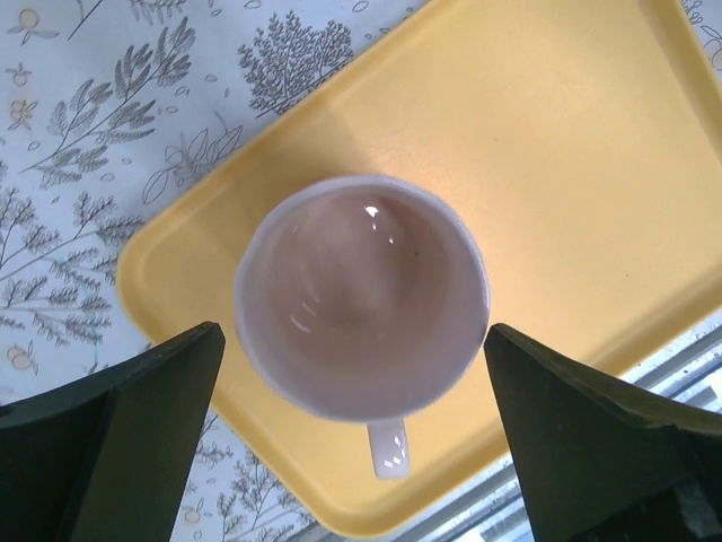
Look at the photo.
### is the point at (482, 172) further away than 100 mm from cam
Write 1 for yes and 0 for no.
1

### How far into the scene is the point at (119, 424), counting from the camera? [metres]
It's roughly 0.087 m from the lens.

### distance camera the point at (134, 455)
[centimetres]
That's 9.3 cm.

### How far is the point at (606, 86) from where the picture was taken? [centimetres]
About 22.1 cm from the camera.

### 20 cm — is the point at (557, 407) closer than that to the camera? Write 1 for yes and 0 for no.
1

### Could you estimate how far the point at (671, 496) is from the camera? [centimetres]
Roughly 6.2 cm.

